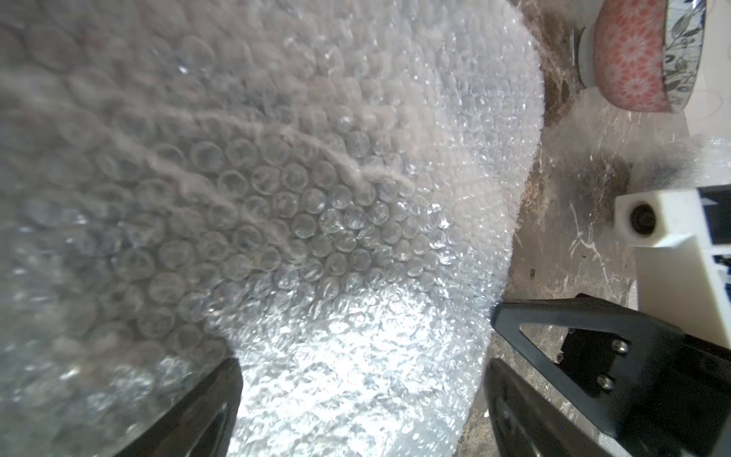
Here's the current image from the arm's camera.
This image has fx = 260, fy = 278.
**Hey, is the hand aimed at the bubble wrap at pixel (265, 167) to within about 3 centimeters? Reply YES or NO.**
NO.

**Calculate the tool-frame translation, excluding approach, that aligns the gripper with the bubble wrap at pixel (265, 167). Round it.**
4 centimeters left, 6 centimeters up.

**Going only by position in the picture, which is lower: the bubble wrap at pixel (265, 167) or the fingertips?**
The fingertips.

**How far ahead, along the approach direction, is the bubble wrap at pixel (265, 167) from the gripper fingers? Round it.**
Roughly 4 centimeters.

